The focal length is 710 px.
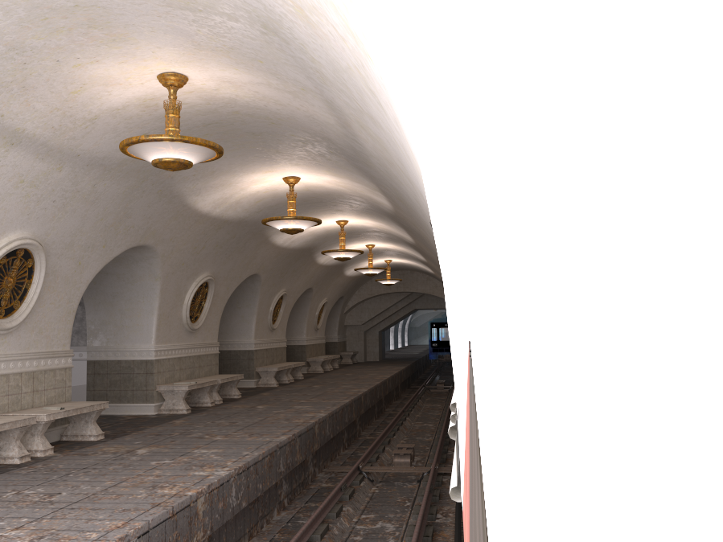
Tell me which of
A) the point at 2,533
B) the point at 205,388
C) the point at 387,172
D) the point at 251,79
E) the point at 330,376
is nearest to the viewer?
the point at 2,533

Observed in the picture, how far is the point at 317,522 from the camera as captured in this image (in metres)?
8.76

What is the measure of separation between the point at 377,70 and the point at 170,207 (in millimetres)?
8874

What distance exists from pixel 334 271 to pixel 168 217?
13.1m

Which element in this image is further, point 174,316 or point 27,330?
point 174,316

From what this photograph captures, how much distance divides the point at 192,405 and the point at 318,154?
21.2ft

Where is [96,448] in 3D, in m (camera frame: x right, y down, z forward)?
(-3.36, 2.24, 9.05)

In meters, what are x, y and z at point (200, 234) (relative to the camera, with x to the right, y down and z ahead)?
(-2.91, -0.66, 12.97)

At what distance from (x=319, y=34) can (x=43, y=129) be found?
4.52m

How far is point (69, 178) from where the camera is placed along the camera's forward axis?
859cm

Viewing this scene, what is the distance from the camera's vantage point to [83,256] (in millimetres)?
9971

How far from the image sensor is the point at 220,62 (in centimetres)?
669

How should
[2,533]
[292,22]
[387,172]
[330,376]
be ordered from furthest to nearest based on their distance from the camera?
[330,376]
[387,172]
[2,533]
[292,22]

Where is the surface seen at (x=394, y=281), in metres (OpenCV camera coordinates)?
(1.20, 0.37, 25.94)

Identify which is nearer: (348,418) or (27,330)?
(27,330)

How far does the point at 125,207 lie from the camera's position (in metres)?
10.1

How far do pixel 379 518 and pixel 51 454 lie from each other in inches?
169

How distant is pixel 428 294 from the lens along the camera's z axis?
33.1 m

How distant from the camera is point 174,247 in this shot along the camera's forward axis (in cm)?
1242

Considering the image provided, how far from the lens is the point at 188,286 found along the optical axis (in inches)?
547

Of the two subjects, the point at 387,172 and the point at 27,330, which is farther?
the point at 27,330

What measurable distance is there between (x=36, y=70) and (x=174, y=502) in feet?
13.3

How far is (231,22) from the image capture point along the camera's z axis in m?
5.46
